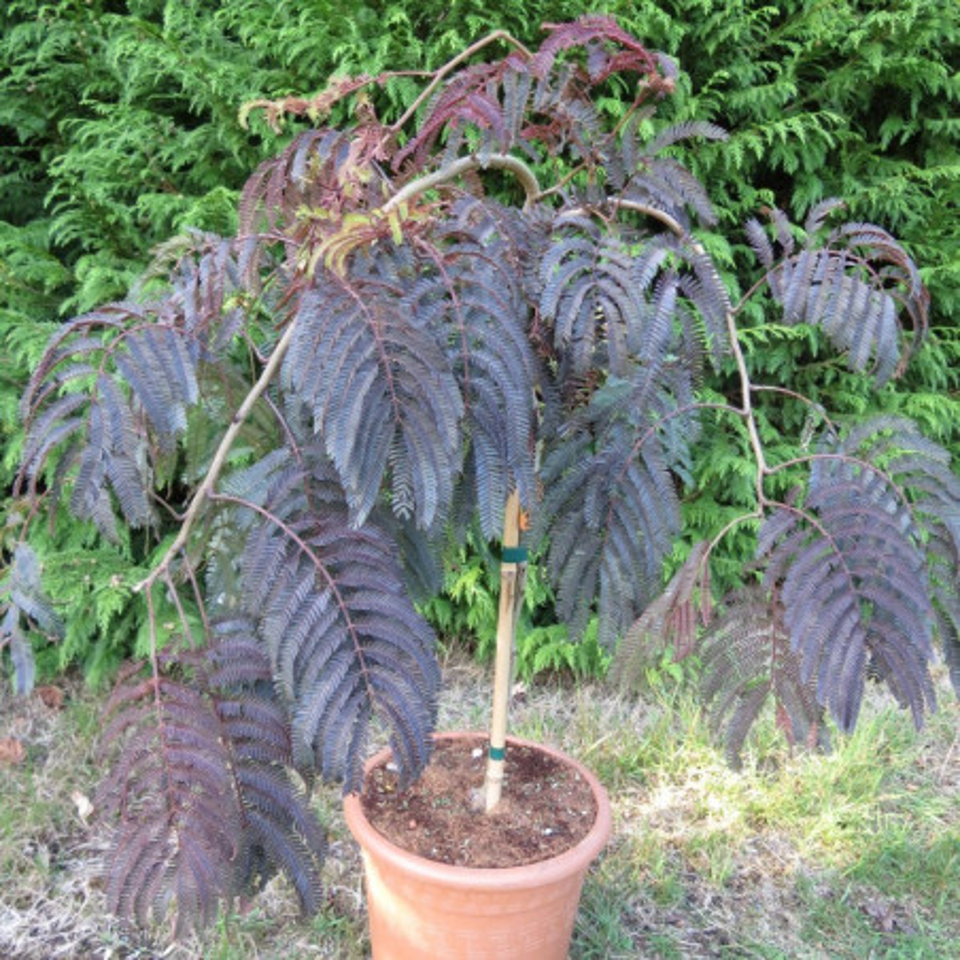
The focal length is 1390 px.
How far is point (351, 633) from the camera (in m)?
1.49
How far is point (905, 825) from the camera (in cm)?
258.0
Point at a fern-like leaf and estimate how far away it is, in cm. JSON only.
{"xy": [340, 633], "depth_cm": 148.5}
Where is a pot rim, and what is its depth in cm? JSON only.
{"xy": [487, 873], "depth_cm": 180.5}
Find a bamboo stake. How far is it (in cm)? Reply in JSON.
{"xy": [506, 648], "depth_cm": 193.2}
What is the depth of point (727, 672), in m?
1.55
